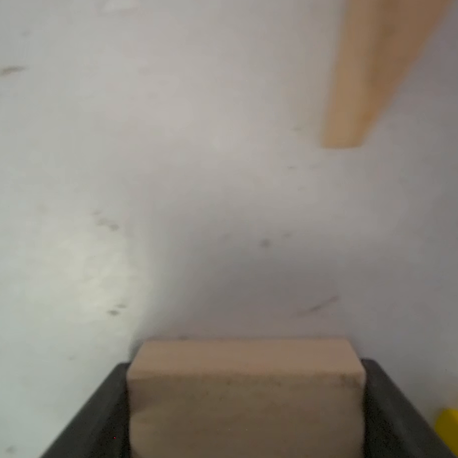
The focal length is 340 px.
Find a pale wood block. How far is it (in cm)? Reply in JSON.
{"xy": [240, 410], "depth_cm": 8.0}
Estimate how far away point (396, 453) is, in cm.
7.0
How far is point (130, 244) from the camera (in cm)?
9.5
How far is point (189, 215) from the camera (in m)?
0.094
